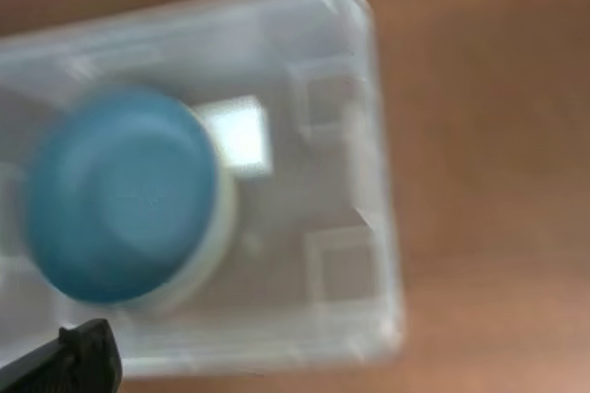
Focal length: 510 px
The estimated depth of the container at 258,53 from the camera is 48.6 cm.
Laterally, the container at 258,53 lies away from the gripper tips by 10.0 cm left.
